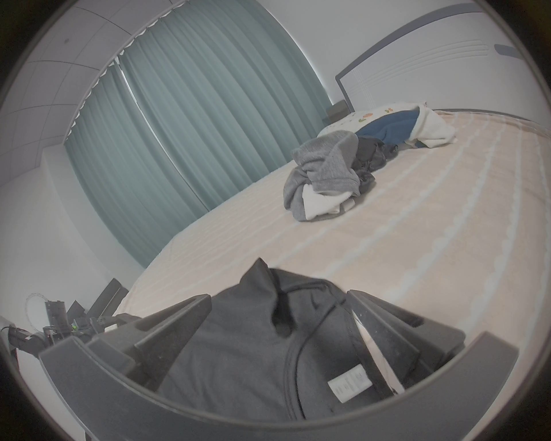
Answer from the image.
(1) Is it the spot at pixel 217,338 or the spot at pixel 365,287 that's closer to the camera? Answer in a sentence.
Solution: Between the spot at pixel 217,338 and the spot at pixel 365,287, the one that comes first in depth is the spot at pixel 365,287.
(2) Depth reading at the spot at pixel 206,299? Answer in a sentence.
Solution: The spot at pixel 206,299 lies at roughly 8.3 centimeters from the camera.
(3) The spot at pixel 402,238: less than 6 centimeters from camera? Write 1 for yes and 0 for no.
Solution: 0
(4) The spot at pixel 248,216 or the spot at pixel 204,164: which one is farther away from the camera? Answer in a sentence.
Solution: For the spot at pixel 248,216 versus the spot at pixel 204,164, the deeper object is the spot at pixel 204,164.
(5) Range to the spot at pixel 181,219? Answer in a sentence.
Solution: As far as I can tell, the spot at pixel 181,219 is 157.8 centimeters from the camera.
(6) Compute the norm of the vector from the spot at pixel 217,338 to the spot at pixel 206,299. Answer in a sentence.
Solution: Measured point to point, the spot at pixel 217,338 and the spot at pixel 206,299 are 15.3 centimeters apart.
